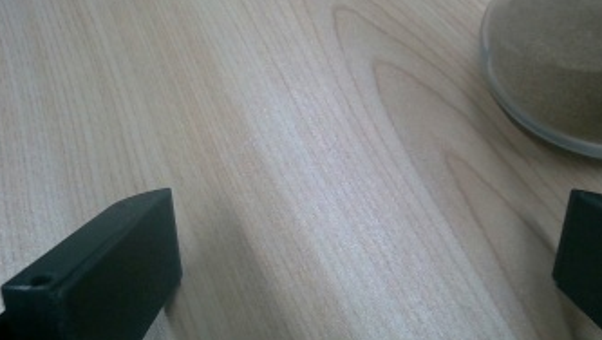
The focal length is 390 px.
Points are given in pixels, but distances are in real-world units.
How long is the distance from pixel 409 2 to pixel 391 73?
3.5 cm

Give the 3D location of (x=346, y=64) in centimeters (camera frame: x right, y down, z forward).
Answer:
(1.5, -3.5, 13.0)

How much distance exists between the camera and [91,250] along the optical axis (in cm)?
6.2

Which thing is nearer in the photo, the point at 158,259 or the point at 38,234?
the point at 158,259

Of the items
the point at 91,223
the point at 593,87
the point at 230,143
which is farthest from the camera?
the point at 230,143

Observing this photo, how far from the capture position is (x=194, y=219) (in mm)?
108

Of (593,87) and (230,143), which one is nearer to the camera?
(593,87)

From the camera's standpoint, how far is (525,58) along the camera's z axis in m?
0.101

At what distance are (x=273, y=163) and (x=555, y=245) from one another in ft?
0.262

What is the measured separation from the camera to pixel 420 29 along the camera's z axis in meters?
0.136

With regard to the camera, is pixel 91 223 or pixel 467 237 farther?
pixel 467 237

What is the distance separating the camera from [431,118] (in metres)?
0.118

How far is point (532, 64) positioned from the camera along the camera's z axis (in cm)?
10.0

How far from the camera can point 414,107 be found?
12.1 cm

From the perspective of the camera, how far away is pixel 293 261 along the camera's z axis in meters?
0.101

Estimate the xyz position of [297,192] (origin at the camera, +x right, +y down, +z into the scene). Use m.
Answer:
(-0.001, 0.006, 0.110)

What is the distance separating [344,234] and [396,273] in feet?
0.055

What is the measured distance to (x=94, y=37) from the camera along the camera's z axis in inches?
5.65

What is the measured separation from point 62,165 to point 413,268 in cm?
10.4

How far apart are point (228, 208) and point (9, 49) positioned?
102 mm

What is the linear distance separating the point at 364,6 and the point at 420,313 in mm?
107

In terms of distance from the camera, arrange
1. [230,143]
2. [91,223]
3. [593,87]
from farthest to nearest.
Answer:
[230,143]
[593,87]
[91,223]

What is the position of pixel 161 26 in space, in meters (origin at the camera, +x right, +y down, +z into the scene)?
(-0.049, -0.051, 0.144)
